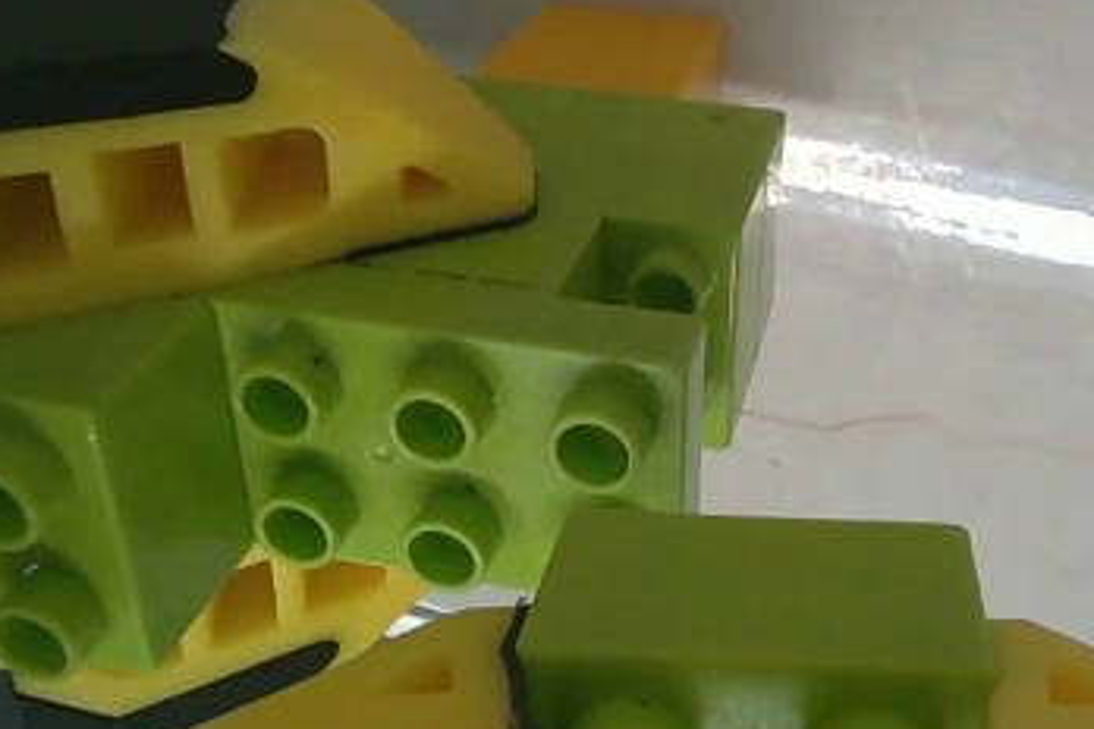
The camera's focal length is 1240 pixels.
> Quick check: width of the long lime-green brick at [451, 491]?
about 3.1 cm
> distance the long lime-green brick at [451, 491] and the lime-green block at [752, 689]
about 5.4 cm
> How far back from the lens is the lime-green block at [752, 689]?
about 7.9 cm
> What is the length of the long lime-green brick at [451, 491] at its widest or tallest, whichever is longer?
about 4.6 cm
